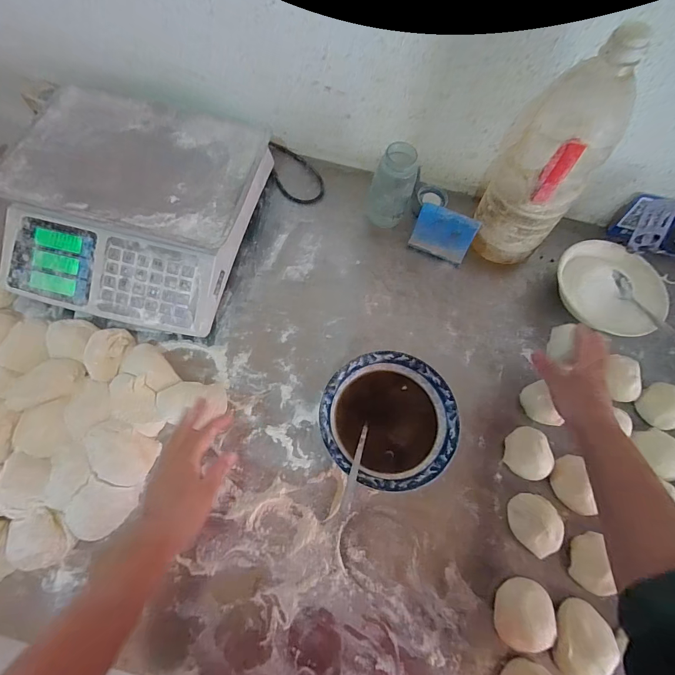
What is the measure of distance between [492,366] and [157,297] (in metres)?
0.506

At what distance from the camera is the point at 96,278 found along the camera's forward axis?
531mm

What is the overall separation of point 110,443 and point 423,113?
64.7 centimetres

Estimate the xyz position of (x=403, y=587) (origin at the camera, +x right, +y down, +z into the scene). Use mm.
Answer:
(79, 302, 447)

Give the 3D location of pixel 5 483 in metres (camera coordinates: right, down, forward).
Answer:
(-0.390, 0.172, 0.435)

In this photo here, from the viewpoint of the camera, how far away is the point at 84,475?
44.6cm

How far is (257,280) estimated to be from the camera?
23.88 inches

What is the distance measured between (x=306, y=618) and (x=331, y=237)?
54.4 centimetres

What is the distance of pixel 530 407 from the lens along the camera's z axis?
529mm

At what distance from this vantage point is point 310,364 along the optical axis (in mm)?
555

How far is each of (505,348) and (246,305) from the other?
414 millimetres

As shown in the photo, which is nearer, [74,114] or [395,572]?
[395,572]

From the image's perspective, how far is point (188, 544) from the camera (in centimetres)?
45.4

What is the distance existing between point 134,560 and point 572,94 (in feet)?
2.109

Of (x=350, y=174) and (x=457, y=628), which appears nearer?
(x=457, y=628)

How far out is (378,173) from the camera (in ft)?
1.882

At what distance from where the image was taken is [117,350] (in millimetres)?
512

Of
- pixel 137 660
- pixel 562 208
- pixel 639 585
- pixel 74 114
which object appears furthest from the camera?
pixel 74 114

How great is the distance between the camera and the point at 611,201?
25.22 inches

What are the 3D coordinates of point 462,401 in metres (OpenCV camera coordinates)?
(0.182, 0.094, 0.540)

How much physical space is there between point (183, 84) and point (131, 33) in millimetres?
94

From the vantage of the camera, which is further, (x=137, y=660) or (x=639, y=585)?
(x=137, y=660)

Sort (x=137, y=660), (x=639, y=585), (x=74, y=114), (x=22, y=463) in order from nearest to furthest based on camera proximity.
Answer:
(x=639, y=585) < (x=137, y=660) < (x=22, y=463) < (x=74, y=114)
